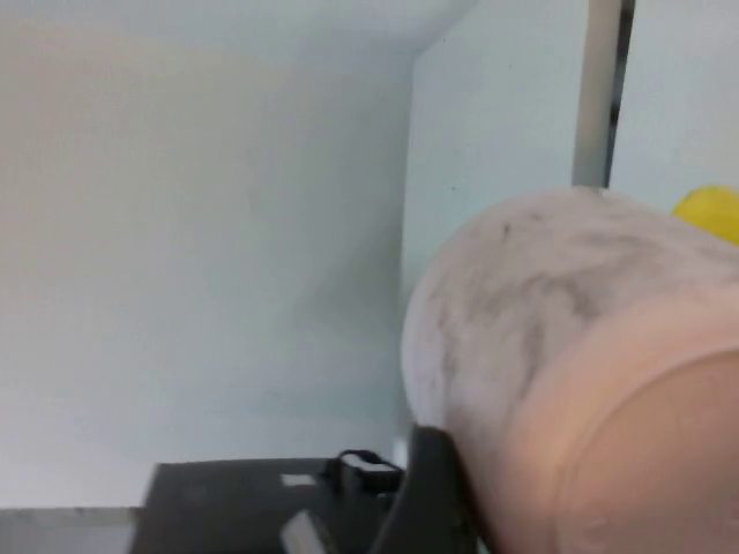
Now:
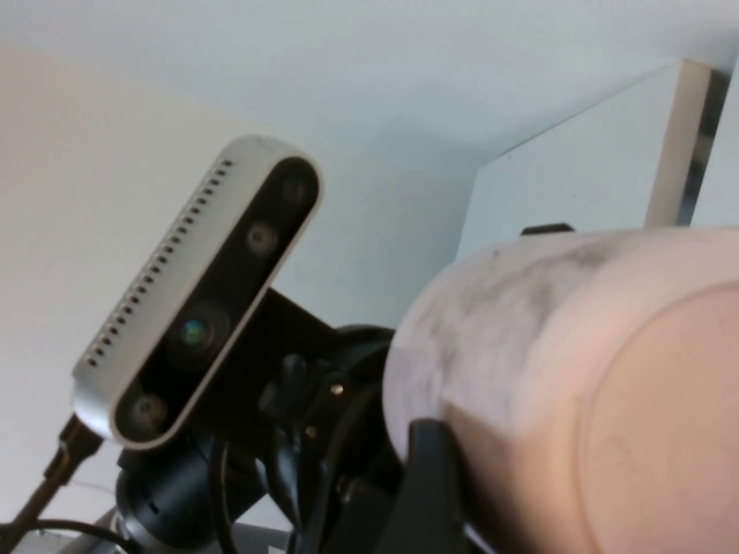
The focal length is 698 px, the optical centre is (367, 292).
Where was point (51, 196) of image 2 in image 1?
out of view
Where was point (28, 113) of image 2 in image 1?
out of view
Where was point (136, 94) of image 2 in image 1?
[61, 55]
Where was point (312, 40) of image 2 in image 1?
out of view
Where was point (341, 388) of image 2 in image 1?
moved
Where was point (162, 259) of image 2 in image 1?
moved
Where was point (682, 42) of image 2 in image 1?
out of view
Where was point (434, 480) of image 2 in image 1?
on the gripper
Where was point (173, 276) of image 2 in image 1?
moved
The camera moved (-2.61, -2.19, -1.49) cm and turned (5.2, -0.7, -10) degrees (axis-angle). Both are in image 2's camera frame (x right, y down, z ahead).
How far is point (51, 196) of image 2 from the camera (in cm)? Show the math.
In image 1: out of view, so can't triangulate
Depth by eye ≈ 121.5 cm
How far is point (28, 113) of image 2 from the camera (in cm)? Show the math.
In image 1: out of view, so can't triangulate
Depth by eye ≈ 120.6 cm
